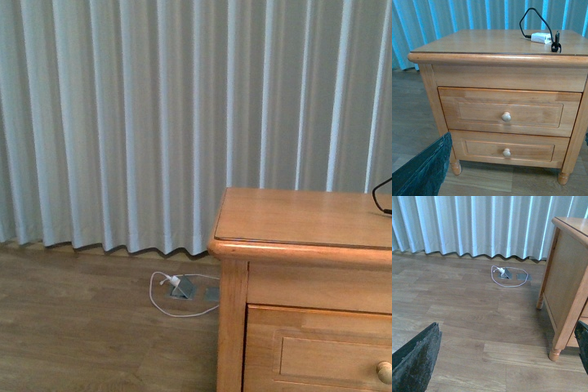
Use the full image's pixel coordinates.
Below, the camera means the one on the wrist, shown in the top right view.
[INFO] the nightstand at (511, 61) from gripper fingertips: 28.7 cm.
